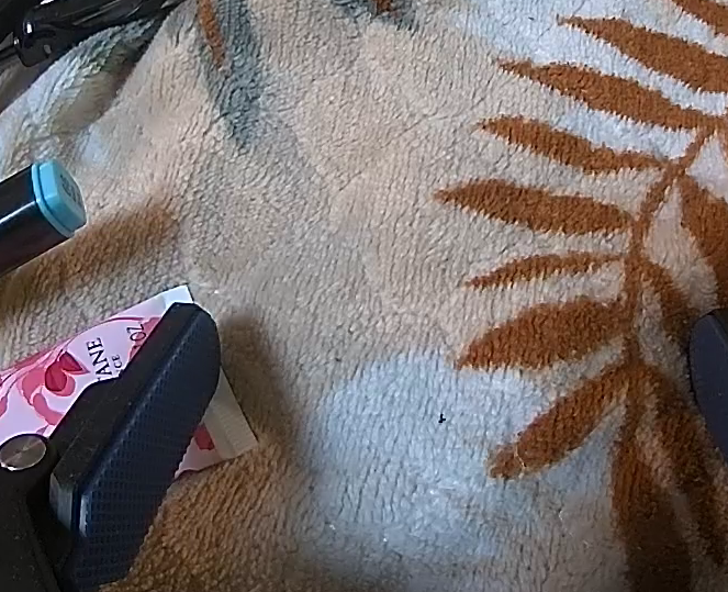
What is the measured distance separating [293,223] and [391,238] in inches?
0.79

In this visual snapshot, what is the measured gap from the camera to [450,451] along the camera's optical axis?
107mm

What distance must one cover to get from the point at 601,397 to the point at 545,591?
0.033 metres

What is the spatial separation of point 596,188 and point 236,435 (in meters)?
0.081

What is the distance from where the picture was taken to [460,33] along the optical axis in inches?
5.77

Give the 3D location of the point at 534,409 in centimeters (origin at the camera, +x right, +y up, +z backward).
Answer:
(2.7, -1.9, -10.7)

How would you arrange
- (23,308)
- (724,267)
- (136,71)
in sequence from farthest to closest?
(136,71) → (23,308) → (724,267)

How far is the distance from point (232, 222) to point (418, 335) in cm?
4.5

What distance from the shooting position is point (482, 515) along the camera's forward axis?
0.330 feet

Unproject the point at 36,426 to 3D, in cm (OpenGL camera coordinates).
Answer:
(-6.1, -2.7, -11.5)

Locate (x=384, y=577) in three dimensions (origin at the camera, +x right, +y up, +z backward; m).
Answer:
(0.002, -0.045, -0.100)

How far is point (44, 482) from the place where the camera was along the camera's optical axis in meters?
0.076

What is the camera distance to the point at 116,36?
15.5 cm

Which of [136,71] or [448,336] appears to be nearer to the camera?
[448,336]

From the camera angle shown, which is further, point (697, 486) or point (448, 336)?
point (448, 336)

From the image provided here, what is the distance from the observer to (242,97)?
0.148 meters

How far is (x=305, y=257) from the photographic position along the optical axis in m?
0.129

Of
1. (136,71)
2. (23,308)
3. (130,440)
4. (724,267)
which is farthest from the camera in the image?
(136,71)

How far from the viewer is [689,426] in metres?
0.100

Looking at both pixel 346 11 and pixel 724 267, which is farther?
pixel 346 11

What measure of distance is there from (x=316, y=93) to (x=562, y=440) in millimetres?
91

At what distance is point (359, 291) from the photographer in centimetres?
12.4

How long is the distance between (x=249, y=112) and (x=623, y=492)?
10.8 cm
